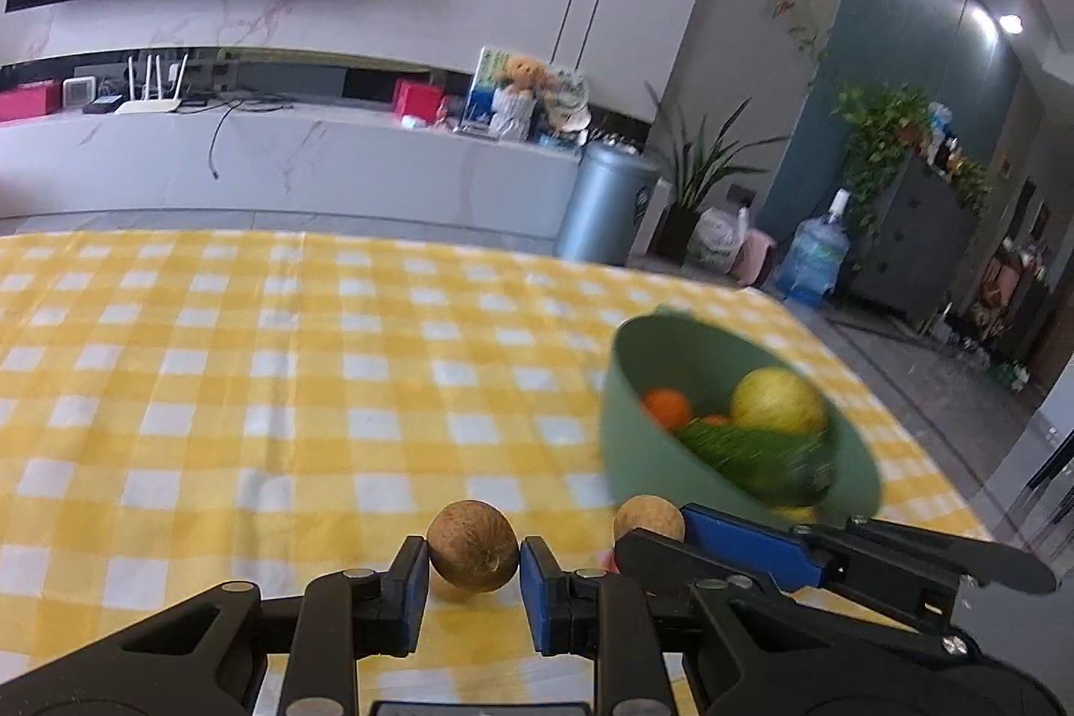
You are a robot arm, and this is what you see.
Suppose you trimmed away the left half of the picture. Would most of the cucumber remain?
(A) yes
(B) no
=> (A) yes
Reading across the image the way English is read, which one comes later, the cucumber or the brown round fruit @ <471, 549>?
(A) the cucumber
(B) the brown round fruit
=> (A) the cucumber
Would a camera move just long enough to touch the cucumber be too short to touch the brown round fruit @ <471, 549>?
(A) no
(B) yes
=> (A) no
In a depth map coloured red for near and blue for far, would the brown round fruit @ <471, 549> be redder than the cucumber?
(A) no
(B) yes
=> (B) yes
